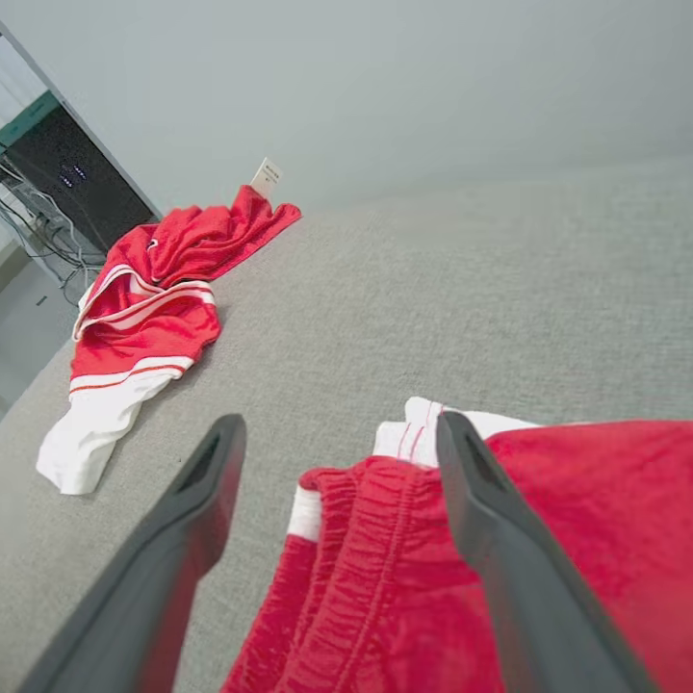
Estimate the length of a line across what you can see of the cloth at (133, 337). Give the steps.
True size ≈ 28.0 cm
Edge pixels: (40, 473), (223, 207)
Size in pixels = √((223 − 40)² + (473 − 207)²) = 323 px
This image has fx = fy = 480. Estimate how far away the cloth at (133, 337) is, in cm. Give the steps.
Distance = focal length × true size / size in pixels = 480 × 28.0 / 323 = 41.6 cm
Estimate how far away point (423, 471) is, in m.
0.145
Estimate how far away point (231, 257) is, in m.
0.444
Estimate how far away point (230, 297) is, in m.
0.388
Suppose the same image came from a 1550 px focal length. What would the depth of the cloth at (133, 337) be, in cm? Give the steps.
Distance = focal length × true size / size in pixels = 1550 × 28.0 / 323 = 134.4 cm
